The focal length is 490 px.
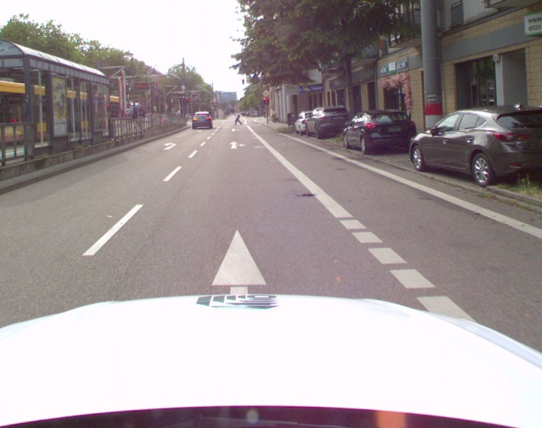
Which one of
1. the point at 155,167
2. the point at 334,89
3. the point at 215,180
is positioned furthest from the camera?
the point at 334,89

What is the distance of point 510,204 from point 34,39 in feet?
240

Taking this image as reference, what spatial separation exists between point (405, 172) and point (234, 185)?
14.1ft

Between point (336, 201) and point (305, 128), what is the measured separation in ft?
73.5

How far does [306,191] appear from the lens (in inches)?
366

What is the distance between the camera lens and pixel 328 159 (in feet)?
50.7

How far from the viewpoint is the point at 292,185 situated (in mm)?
9997

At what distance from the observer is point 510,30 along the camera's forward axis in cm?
1566

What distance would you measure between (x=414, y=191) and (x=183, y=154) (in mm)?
10862

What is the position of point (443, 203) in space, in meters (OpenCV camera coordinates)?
(2.64, -0.21, 7.94)

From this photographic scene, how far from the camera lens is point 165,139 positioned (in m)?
28.3

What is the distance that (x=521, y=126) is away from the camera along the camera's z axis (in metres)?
8.54

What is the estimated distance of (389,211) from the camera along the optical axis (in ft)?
24.1

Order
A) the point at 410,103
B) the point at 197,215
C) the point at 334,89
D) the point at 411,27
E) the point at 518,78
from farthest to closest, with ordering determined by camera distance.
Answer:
the point at 334,89
the point at 410,103
the point at 411,27
the point at 518,78
the point at 197,215

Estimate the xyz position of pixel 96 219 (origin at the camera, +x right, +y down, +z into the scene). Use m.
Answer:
(-2.48, 0.06, 6.89)

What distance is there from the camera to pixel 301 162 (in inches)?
572

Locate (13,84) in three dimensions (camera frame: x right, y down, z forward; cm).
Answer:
(-1301, -631, 2289)

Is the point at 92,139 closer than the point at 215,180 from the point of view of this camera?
No

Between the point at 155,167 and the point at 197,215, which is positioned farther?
the point at 155,167

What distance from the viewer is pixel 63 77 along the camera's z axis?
14263 millimetres

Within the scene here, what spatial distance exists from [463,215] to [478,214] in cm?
30

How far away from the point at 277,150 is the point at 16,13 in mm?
65096

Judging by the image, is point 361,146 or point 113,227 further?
point 361,146
